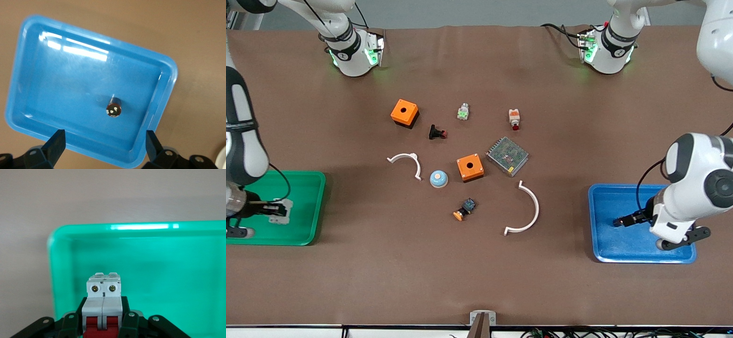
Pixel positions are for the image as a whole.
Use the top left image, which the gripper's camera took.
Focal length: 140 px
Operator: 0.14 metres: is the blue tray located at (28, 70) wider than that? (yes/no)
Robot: Yes
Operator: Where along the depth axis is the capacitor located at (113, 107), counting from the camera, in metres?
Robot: 0.266 metres
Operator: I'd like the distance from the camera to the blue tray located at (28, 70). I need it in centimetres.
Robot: 30.9 centimetres
